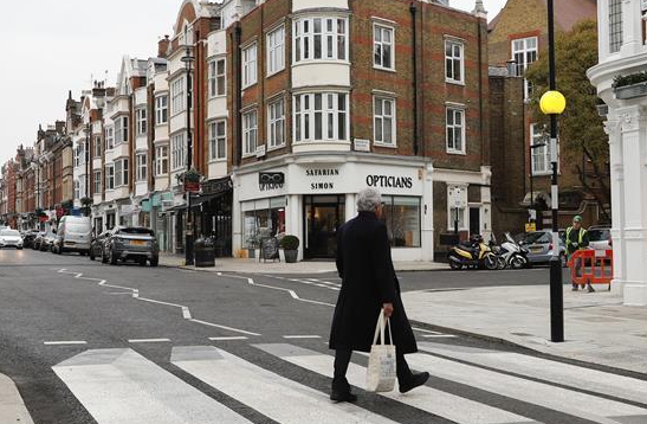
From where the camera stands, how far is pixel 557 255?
10854 mm

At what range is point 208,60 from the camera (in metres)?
46.0

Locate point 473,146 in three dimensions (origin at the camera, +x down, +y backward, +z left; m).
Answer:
(-3.20, -41.36, -7.32)

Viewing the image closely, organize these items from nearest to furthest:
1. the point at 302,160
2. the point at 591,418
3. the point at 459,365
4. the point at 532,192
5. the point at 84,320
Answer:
the point at 591,418, the point at 459,365, the point at 84,320, the point at 302,160, the point at 532,192

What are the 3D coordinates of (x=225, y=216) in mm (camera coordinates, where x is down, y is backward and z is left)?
(209, -45257, 5074)

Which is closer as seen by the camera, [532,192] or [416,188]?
[416,188]

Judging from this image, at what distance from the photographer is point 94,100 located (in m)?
79.9

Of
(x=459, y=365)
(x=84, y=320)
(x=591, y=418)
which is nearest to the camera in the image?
(x=591, y=418)

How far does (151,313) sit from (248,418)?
8304mm

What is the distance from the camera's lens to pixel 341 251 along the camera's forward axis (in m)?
7.42

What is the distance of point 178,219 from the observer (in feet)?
172

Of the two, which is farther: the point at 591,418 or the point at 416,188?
the point at 416,188

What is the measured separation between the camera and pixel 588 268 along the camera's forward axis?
2028 cm

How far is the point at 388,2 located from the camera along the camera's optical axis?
37.9 m

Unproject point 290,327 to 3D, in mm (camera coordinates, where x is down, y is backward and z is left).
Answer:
(1720, -12916, 486)

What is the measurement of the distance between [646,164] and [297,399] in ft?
35.8

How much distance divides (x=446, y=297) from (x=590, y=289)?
143 inches

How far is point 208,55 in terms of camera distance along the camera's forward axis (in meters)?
45.8

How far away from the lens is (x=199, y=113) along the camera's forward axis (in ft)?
160

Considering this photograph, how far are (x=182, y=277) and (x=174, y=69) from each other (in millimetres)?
30389

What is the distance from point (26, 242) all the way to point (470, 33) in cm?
4664

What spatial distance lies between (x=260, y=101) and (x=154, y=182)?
19503 millimetres
